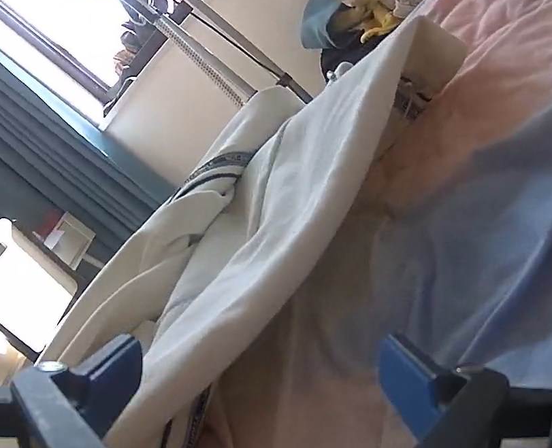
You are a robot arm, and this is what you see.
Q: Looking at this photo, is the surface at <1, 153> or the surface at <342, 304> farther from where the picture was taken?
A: surface at <1, 153>
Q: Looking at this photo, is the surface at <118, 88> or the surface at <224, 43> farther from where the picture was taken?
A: surface at <118, 88>
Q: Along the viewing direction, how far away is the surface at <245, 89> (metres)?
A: 1.47
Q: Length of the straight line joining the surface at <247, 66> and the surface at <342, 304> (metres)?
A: 1.42
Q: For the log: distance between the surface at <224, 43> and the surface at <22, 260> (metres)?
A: 0.95
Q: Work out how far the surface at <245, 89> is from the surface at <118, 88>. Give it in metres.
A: 0.67
